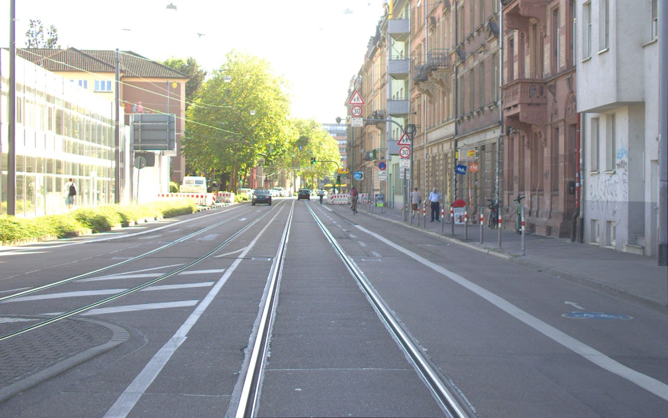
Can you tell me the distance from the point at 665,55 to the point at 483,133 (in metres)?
27.0

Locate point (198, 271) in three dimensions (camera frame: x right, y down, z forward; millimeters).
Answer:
(-2262, 1123, 20244)

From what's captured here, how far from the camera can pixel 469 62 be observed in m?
57.2

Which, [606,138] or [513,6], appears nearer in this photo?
[606,138]

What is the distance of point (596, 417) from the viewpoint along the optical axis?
8.05m

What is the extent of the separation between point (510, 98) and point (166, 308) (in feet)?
109

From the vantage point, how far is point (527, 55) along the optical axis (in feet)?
139

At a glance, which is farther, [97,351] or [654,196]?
[654,196]

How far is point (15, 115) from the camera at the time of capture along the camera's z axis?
1919 inches

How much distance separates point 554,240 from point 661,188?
6750 millimetres

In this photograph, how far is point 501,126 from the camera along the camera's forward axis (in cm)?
4799

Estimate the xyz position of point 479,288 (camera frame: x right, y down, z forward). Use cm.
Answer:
(225, 126, 1815)

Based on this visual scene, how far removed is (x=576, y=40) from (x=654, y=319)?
21291 millimetres

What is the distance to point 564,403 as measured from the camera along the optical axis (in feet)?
27.8

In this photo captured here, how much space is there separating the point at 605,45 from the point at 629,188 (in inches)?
137

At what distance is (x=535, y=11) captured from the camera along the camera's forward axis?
3724 cm

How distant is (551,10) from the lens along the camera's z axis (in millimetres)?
37189

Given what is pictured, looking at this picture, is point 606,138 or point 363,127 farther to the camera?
point 363,127

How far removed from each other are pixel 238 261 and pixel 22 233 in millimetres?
12059

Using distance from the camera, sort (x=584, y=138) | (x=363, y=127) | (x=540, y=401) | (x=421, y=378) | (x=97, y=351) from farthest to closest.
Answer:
(x=363, y=127) > (x=584, y=138) > (x=97, y=351) > (x=421, y=378) > (x=540, y=401)

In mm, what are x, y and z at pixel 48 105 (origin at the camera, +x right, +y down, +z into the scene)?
(-13108, -4552, 55148)

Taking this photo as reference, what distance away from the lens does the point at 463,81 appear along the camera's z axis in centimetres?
6020

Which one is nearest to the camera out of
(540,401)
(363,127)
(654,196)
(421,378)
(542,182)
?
(540,401)
